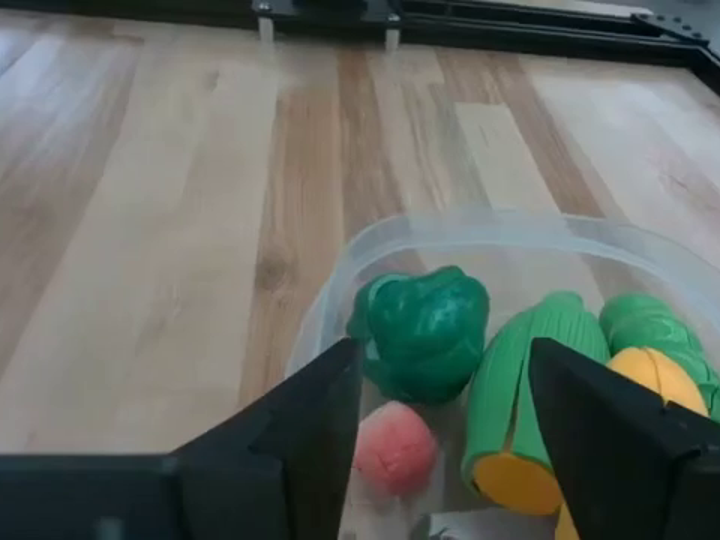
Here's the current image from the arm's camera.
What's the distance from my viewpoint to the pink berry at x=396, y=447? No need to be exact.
6 inches
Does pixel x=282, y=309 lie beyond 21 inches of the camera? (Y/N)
N
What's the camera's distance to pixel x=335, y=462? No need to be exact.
3 inches
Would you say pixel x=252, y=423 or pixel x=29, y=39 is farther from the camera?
pixel x=29, y=39
